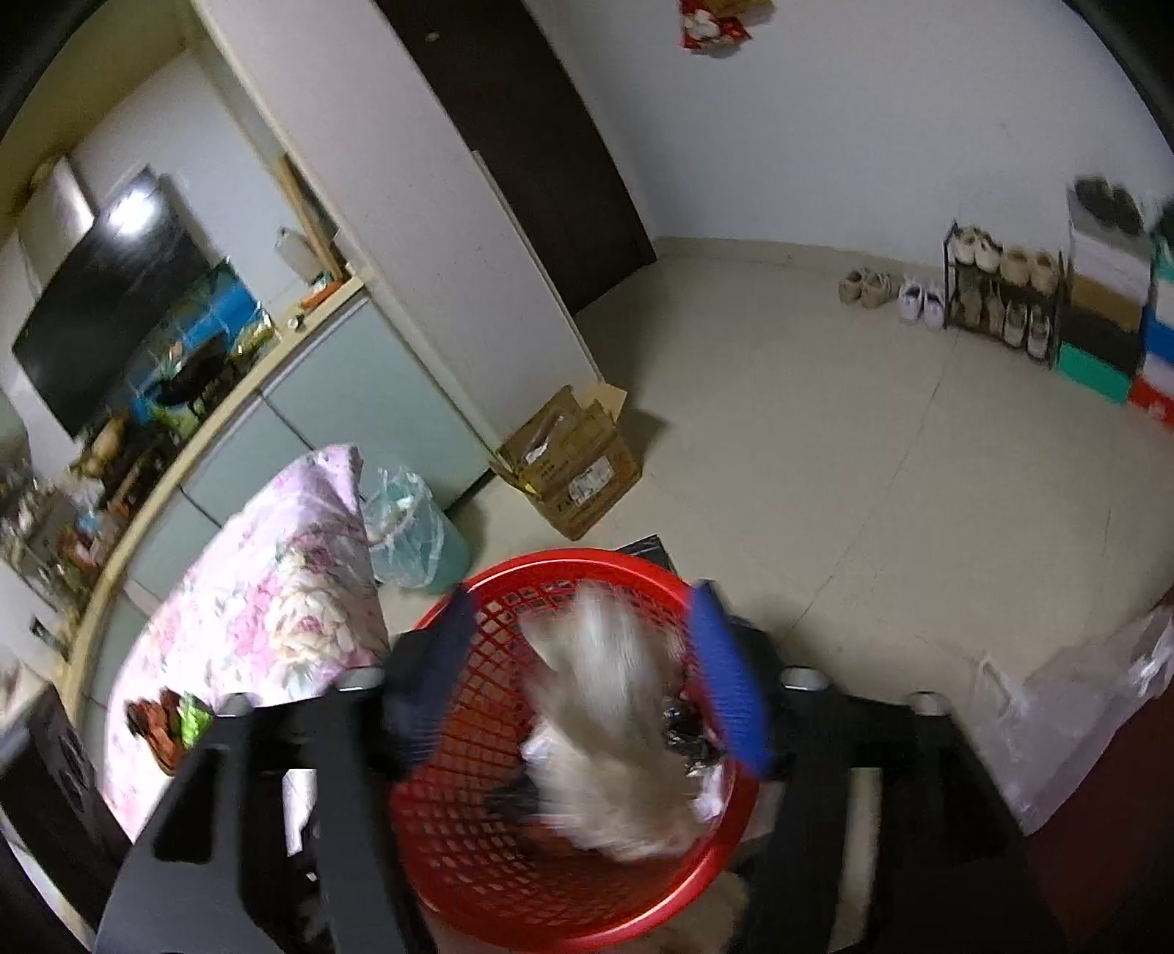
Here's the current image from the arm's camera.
Width-wise, the cardboard box located at (569, 459) comes in at 292 millimetres.
